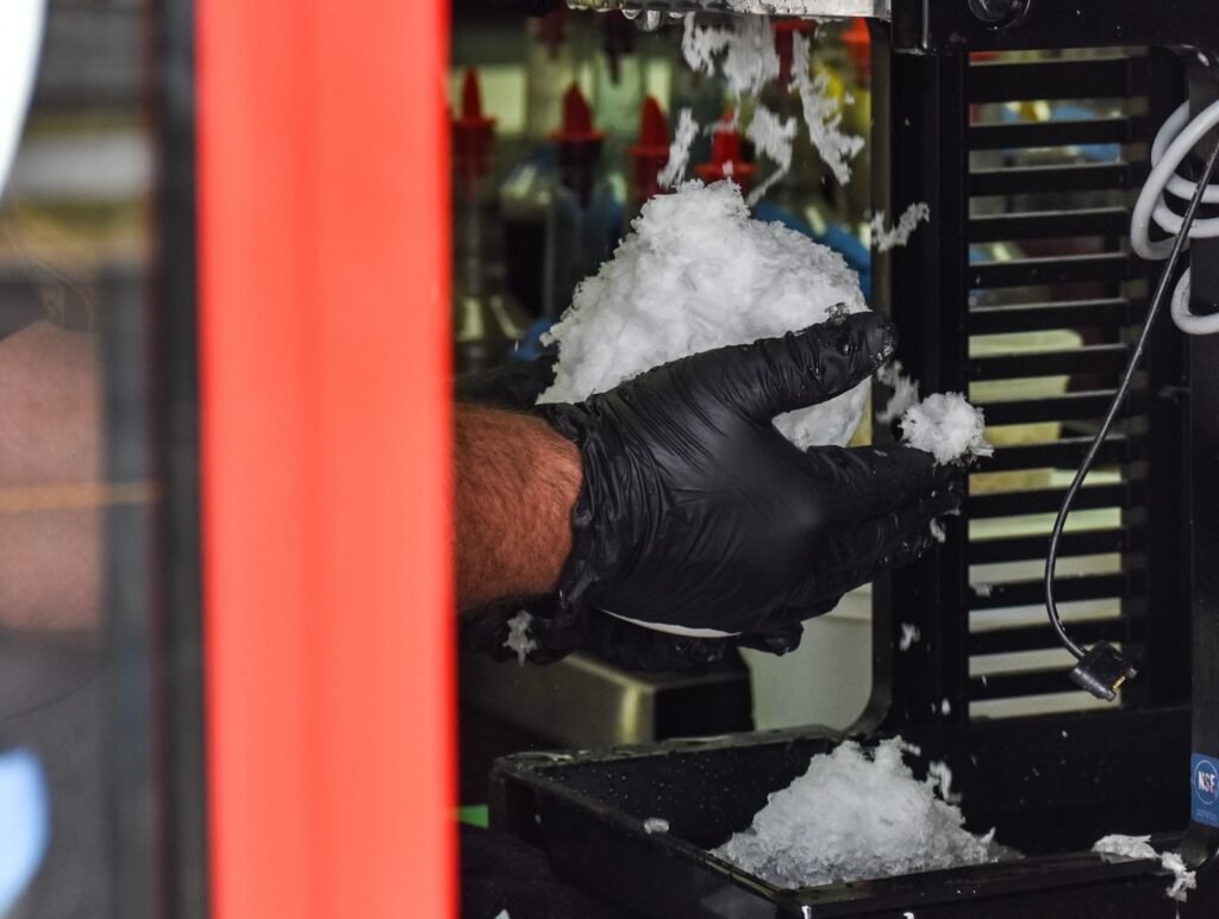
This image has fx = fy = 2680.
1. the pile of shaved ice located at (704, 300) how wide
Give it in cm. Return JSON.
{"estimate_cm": 14.1}
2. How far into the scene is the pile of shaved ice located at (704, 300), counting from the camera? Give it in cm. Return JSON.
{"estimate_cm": 129.6}
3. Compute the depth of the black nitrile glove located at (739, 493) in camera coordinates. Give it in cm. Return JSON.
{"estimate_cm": 122.4}
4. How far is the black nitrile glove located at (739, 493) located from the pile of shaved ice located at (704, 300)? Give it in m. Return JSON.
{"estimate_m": 0.117}
